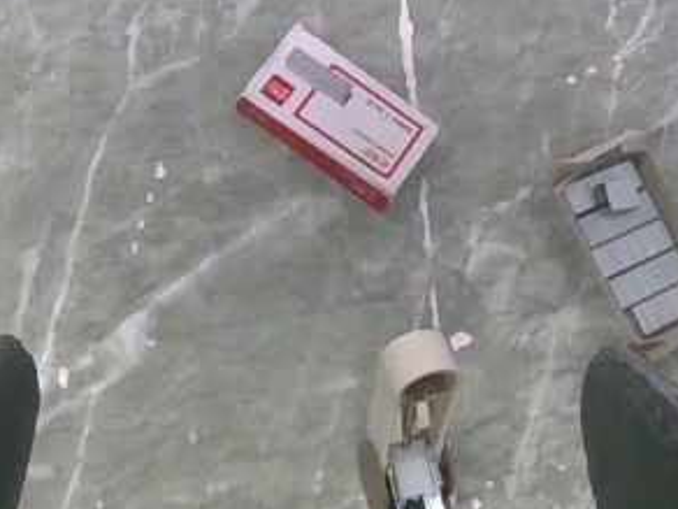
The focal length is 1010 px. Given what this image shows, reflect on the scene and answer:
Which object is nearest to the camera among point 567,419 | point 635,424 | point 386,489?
point 635,424

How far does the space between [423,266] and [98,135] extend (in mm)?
131

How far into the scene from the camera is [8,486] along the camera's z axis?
0.448 feet

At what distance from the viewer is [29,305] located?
1.156ft

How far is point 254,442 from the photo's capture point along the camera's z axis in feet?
1.17

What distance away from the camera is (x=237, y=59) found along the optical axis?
1.279ft

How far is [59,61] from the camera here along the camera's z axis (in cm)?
37.5

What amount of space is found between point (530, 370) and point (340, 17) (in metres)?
0.16

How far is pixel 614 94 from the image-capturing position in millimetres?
419

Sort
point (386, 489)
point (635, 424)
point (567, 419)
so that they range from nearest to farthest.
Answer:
point (635, 424) → point (386, 489) → point (567, 419)

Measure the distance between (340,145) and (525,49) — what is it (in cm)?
9.9

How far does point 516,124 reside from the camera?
407 mm

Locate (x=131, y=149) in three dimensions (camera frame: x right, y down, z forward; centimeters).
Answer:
(-7.7, -3.9, 37.3)

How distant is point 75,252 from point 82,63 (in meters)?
0.07

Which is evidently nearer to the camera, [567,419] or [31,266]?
[31,266]

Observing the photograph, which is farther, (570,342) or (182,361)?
(570,342)

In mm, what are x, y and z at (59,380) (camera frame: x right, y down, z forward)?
(-97, 43, 349)

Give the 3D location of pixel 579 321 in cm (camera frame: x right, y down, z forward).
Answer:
(9.4, 2.6, 39.2)

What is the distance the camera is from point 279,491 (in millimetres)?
354

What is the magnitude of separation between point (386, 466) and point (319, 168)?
0.377 ft

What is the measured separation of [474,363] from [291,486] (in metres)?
0.08

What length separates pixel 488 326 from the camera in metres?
0.38

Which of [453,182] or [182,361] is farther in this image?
[453,182]
